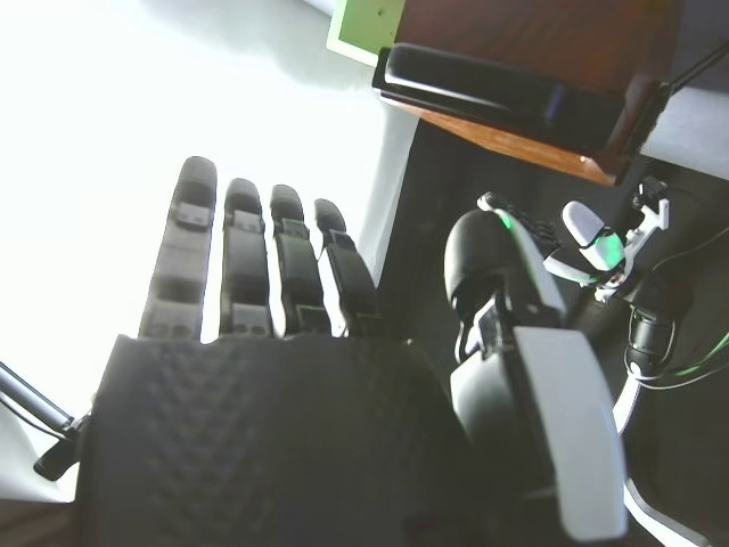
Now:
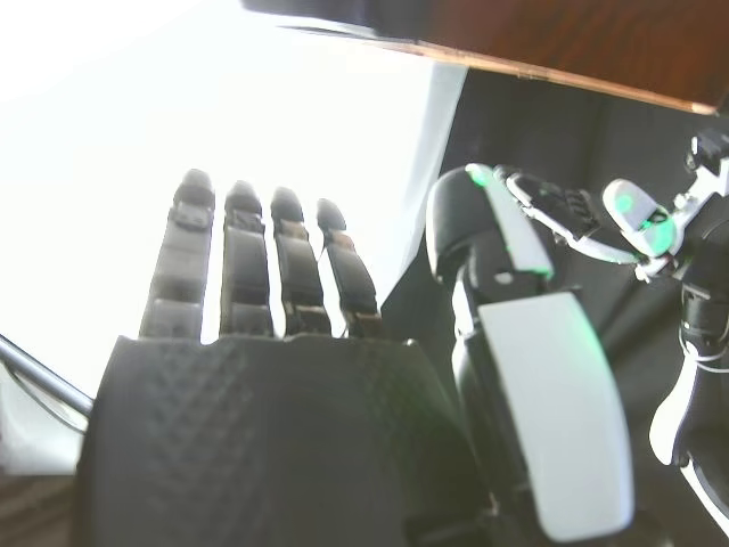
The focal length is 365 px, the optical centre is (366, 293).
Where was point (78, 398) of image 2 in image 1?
[49, 411]
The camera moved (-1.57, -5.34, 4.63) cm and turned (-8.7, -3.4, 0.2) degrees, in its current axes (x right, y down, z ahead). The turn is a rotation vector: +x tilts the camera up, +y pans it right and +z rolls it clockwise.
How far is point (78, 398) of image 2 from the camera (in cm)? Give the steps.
Match in image 1: (49, 411)
Lens distortion: too large to triangulate
Depth by eye ≈ 46.6 cm
